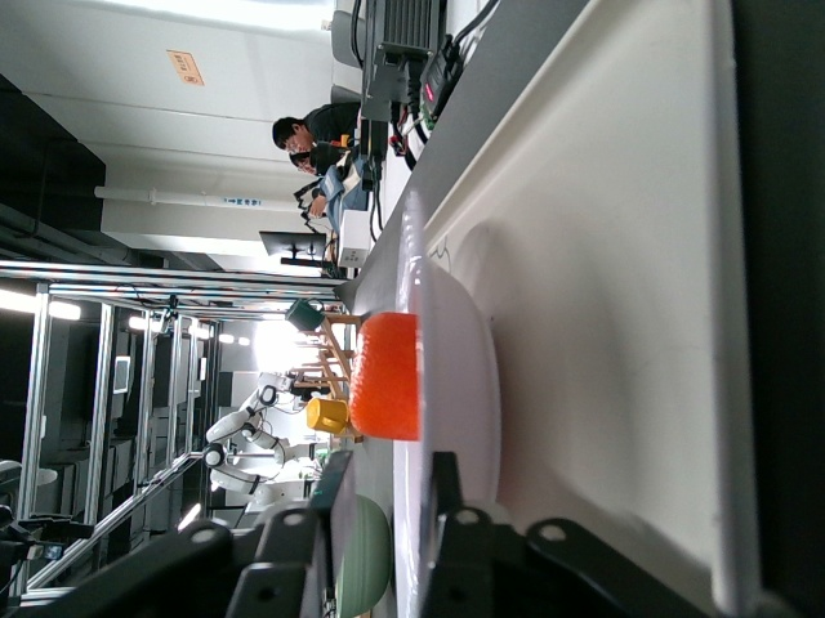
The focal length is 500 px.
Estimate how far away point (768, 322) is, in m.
0.093
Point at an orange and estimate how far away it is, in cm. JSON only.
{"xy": [384, 370], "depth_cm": 23.6}
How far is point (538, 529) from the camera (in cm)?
11.2
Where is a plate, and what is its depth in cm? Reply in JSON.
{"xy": [459, 399], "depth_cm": 18.4}
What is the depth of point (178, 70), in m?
3.685
